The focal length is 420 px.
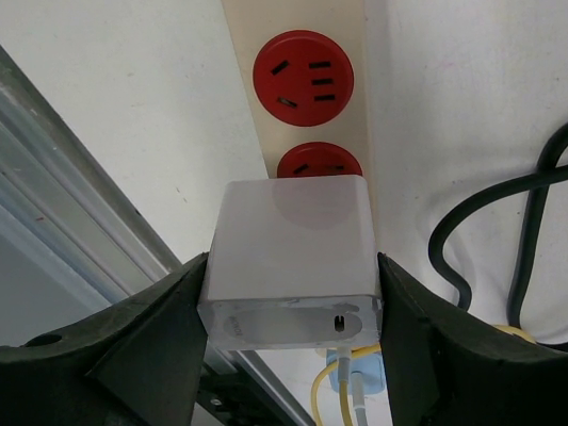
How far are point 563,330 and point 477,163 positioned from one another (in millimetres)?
164

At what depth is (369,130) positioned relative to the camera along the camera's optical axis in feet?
0.539

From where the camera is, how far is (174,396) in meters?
0.103

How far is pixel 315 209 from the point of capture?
0.481ft

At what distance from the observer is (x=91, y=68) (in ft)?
0.640

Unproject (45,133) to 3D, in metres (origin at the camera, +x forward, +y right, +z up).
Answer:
(0.224, -0.124, 0.041)

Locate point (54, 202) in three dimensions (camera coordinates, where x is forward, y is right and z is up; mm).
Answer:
(258, -137, 6)

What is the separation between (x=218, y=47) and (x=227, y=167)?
2.51 inches

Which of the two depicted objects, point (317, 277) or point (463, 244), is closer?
point (317, 277)

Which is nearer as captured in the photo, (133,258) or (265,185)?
(265,185)

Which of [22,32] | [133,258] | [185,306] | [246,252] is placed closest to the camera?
[185,306]

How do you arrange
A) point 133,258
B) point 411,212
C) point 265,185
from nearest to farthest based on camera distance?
point 265,185 → point 411,212 → point 133,258

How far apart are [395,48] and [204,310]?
0.125 metres

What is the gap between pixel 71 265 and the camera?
299 millimetres

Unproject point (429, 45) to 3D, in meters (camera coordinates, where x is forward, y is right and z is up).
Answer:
(0.165, 0.059, 0.068)

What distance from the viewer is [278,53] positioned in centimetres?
14.6

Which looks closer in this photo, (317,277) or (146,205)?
(317,277)

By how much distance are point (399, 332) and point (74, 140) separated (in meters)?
0.200

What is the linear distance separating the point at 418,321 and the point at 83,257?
26.3 centimetres

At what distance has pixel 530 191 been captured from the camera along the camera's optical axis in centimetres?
20.4

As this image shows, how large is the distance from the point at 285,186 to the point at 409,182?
0.085 metres

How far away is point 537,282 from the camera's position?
24.9cm

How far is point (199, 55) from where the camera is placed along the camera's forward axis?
183mm
